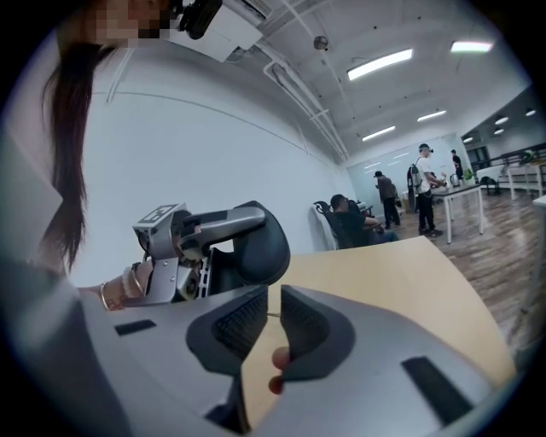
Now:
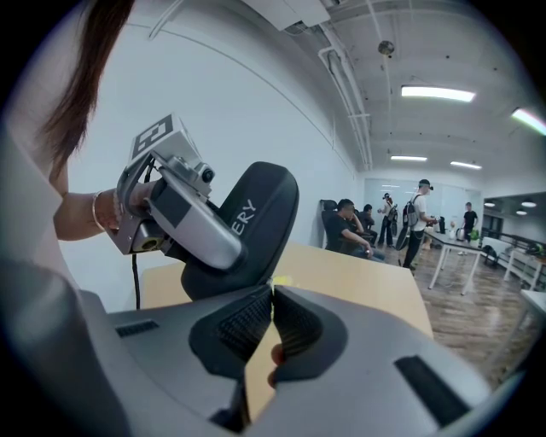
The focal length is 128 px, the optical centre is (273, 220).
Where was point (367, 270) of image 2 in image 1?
[384, 253]
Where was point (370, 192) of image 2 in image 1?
[356, 178]
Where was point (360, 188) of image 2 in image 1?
[345, 178]
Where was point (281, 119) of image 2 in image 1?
[251, 144]
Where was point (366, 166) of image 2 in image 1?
[343, 156]
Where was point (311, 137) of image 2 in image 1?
[284, 150]
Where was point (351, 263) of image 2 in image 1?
[366, 253]
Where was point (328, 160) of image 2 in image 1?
[306, 165]
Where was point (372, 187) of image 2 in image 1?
[356, 173]
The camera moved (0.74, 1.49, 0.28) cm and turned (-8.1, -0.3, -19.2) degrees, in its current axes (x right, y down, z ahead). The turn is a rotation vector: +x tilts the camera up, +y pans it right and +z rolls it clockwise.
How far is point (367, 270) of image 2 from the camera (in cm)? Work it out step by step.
Same point in image 1: (384, 253)
Lens distortion: too large to triangulate
Depth by eye ≈ 56.4 cm
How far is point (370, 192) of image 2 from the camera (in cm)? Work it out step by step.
Same point in image 1: (356, 178)
Lens distortion: too large to triangulate
Depth by eye ≈ 392.8 cm
